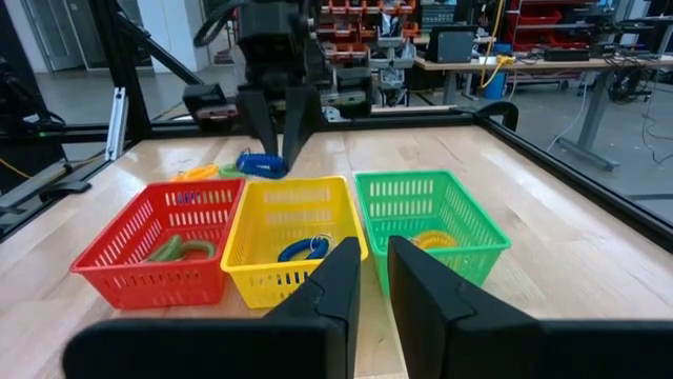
State the lateral offset of the yellow basket seen at (292, 210) with respect to the gripper tips.
A. 6.4 centimeters to the right
B. 6.4 centimeters to the left
B
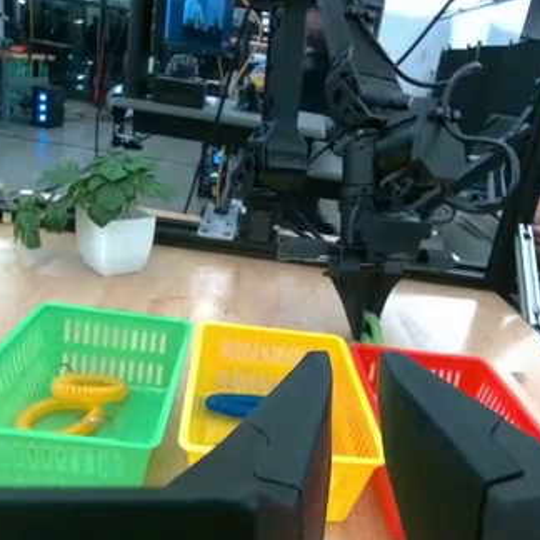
State the lateral offset of the green basket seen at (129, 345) with respect to the gripper tips.
A. 13.8 centimeters to the right
B. 13.8 centimeters to the left
B
